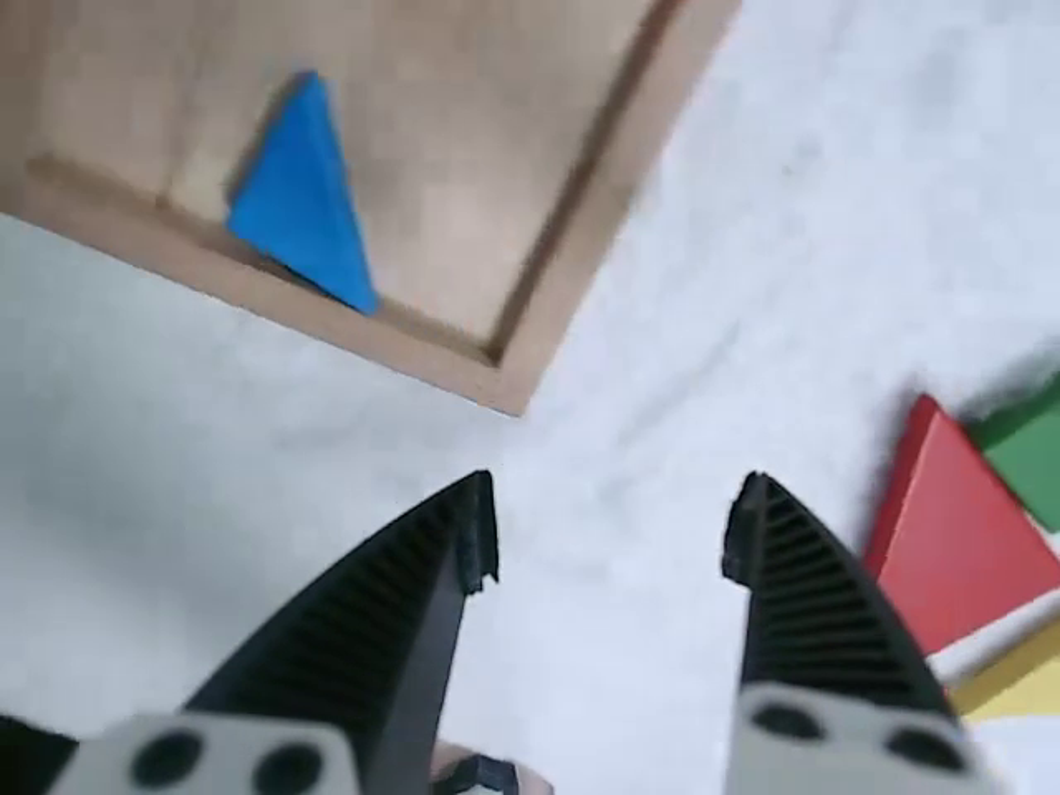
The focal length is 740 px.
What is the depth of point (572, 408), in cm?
17.9
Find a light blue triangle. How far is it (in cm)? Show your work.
Position in the image: (303, 201)
Edges: (225, 220), (350, 189)
Span in the image = sqrt((350 - 225)^2 + (220 - 189)^2) = 129 px
Physical span ≈ 2.6 cm
Depth = focal length * physical span / span in the image = 740 * 2.6 / 129 = 14.9 cm
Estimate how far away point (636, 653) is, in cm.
21.4
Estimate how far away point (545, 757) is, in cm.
23.5
